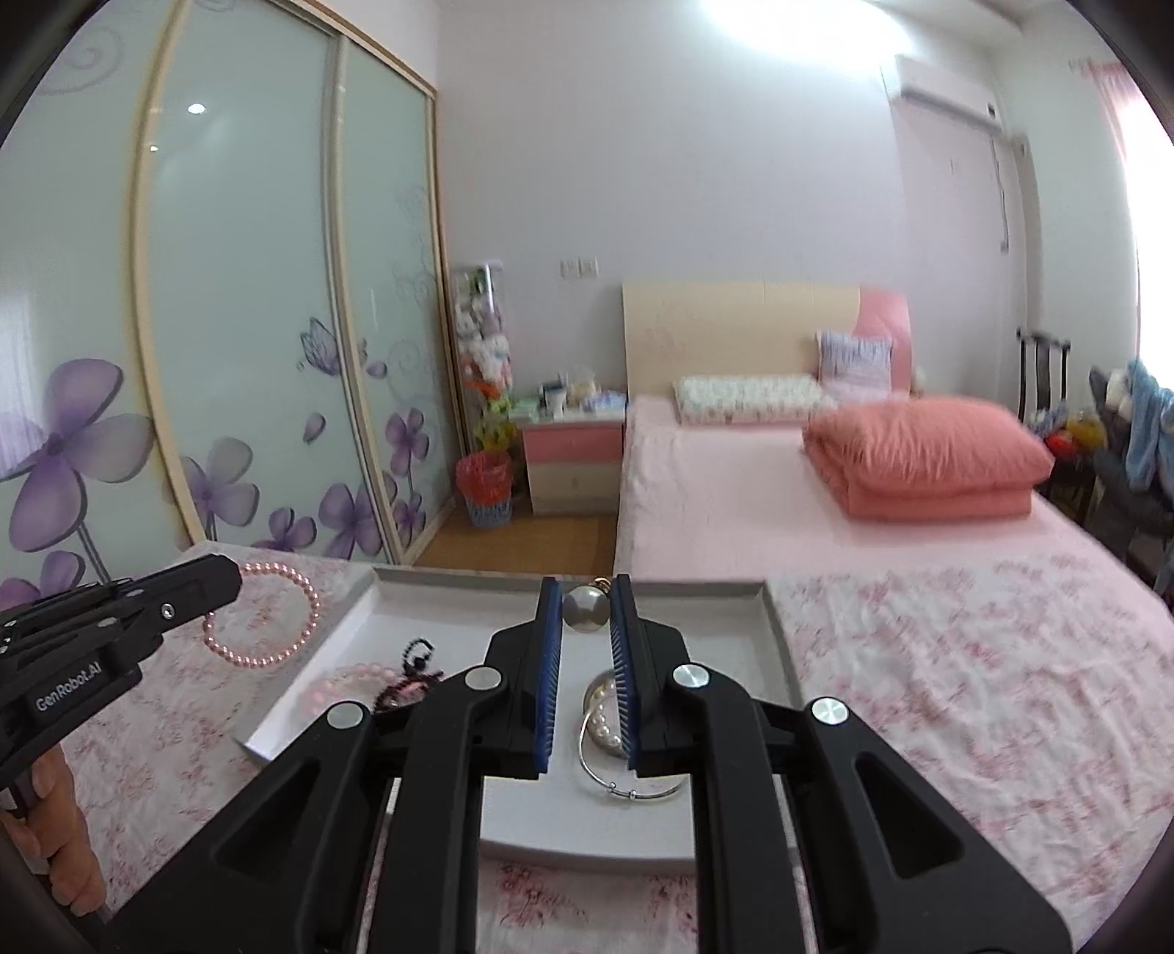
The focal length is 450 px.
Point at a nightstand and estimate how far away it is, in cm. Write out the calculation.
Pixel: (577, 452)
Endpoints: (571, 411), (573, 513)
Size in the image = sqrt((573 - 571)^2 + (513 - 411)^2) = 102 px
True size: about 47.1 cm
Depth = focal length * true size / size in the image = 450 * 47.1 / 102 = 207.8 cm
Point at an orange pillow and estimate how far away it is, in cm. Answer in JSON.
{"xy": [931, 445], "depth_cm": 89.2}
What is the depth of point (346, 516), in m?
1.426
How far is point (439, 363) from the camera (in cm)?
211.4
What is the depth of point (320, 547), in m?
1.270
